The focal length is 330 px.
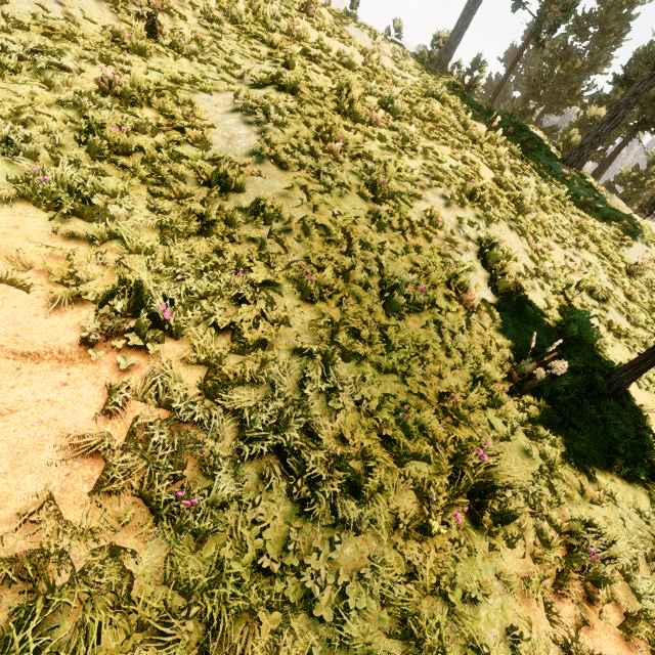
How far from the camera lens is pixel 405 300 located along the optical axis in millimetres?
3928

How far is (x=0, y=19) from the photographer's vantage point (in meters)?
4.66

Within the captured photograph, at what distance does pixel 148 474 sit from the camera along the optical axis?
7.44 ft

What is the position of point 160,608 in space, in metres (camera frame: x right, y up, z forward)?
(-0.95, -1.59, 1.85)

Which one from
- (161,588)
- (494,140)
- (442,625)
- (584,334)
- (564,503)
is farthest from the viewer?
(494,140)

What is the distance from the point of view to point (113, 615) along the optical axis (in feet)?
5.75

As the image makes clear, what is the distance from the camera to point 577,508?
3.22 m

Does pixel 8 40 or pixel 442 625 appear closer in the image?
pixel 442 625

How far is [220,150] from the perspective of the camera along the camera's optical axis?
4789 mm

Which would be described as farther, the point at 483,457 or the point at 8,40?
the point at 8,40

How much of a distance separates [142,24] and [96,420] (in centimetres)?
660

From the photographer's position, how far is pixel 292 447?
8.46 ft

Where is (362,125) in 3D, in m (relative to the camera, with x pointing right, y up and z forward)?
(0.71, 4.07, 6.60)

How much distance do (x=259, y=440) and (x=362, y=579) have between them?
117 cm

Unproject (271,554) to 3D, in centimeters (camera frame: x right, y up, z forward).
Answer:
(-37, -151, 218)

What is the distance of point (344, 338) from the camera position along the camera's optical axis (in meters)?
3.31

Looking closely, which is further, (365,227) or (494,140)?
(494,140)

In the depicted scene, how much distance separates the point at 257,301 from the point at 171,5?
750 centimetres

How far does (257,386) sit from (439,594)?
2038 mm

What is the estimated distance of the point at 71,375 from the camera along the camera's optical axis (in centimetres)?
244

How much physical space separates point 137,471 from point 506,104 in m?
83.1

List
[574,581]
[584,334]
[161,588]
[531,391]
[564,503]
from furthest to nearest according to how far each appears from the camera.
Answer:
1. [584,334]
2. [531,391]
3. [564,503]
4. [574,581]
5. [161,588]

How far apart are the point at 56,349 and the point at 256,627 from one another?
2.38 metres
